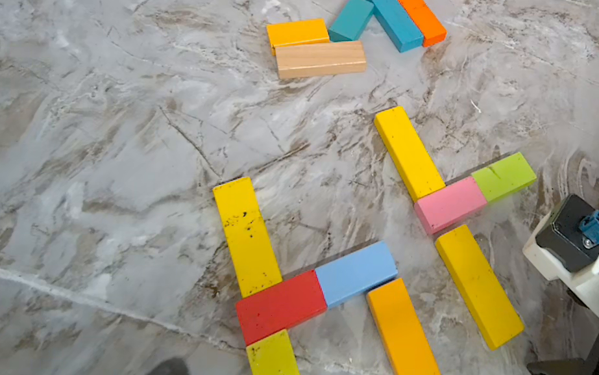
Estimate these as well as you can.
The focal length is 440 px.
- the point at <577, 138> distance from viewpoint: 40.7cm
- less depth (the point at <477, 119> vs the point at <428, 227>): the point at <428, 227>
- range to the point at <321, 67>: 43.9cm
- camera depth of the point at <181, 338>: 35.4cm
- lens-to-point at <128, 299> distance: 36.7cm
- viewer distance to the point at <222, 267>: 37.3cm
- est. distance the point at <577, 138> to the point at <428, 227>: 20.2cm
